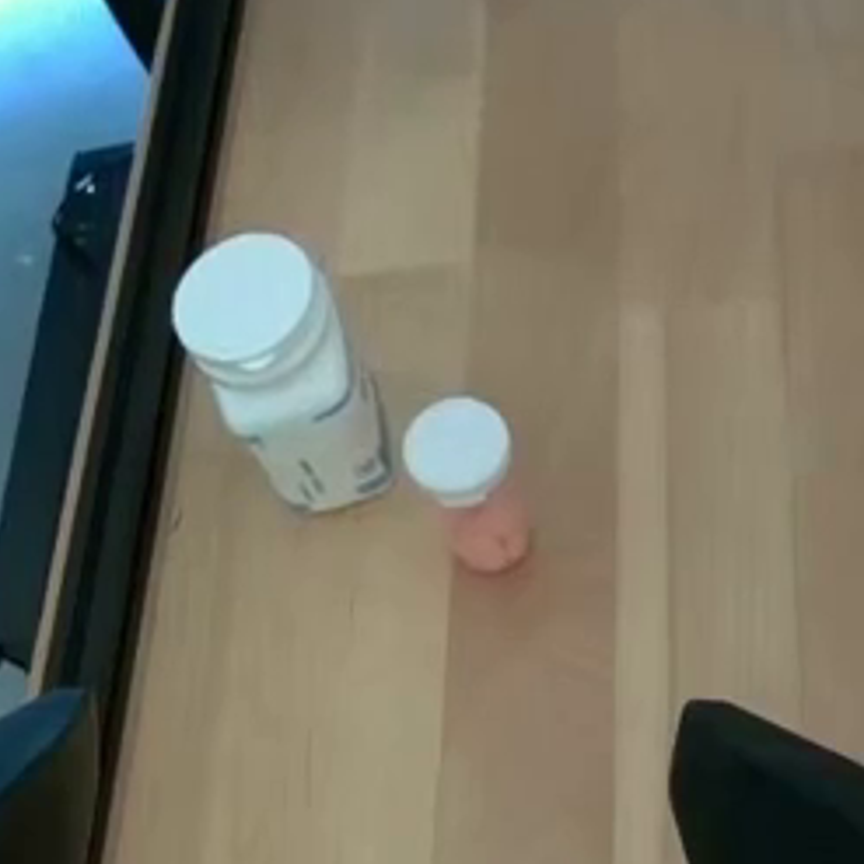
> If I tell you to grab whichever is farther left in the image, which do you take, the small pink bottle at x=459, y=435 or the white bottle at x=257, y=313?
the white bottle
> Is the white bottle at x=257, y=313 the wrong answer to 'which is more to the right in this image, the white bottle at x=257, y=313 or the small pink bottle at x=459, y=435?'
yes
